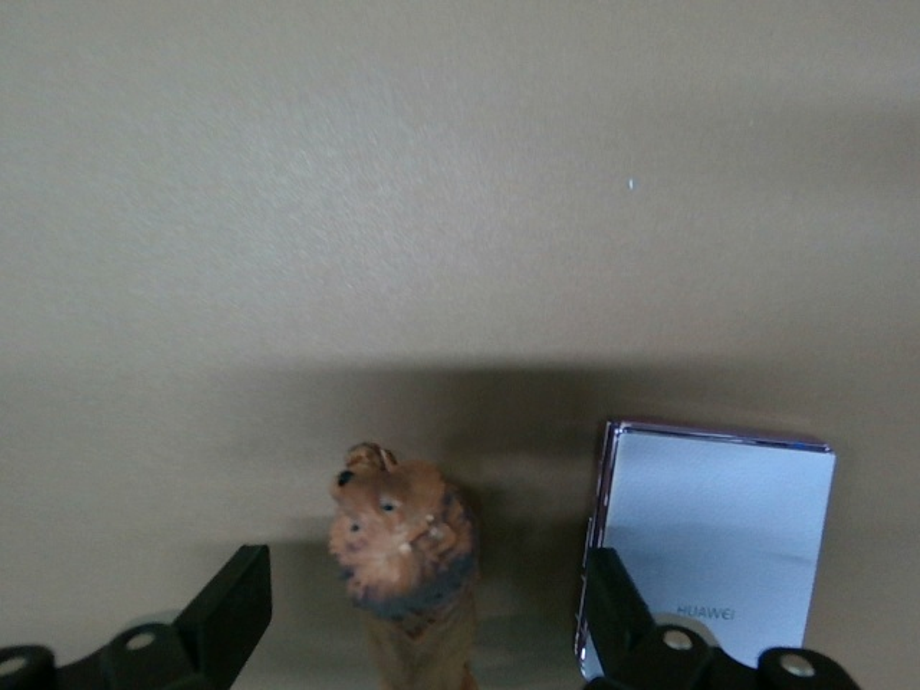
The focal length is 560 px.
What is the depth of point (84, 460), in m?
0.18
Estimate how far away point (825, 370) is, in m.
0.19
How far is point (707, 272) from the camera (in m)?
0.19
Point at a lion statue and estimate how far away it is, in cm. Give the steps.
Location: (403, 554)
Edge pixels: (339, 566), (477, 566)
Apparent size = 477 - 339 = 138 px
True size ≈ 3.3 cm
Depth = focal length · true size / apparent size = 560 · 3.3 / 138 = 13.4 cm
